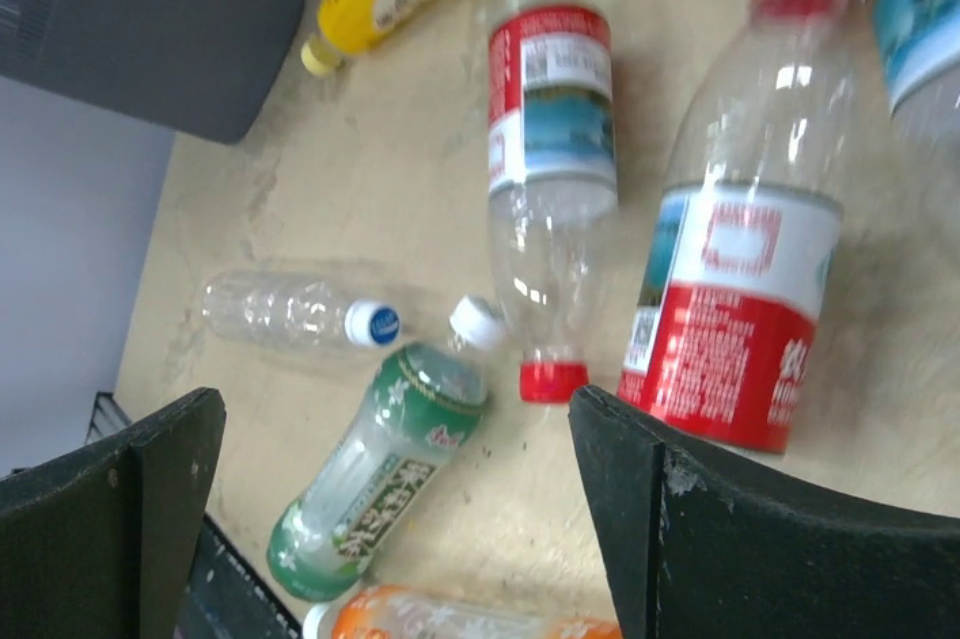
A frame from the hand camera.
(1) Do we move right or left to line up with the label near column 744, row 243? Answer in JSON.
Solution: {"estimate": "right"}
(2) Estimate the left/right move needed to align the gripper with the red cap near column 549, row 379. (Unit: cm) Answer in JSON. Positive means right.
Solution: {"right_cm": 6.9}
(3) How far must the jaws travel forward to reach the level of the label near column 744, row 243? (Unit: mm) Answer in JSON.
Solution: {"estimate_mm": 67}
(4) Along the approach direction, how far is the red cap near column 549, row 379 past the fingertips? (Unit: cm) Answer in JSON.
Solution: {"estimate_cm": 7.0}
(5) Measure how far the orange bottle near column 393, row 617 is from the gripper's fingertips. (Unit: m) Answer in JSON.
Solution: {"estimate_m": 0.204}
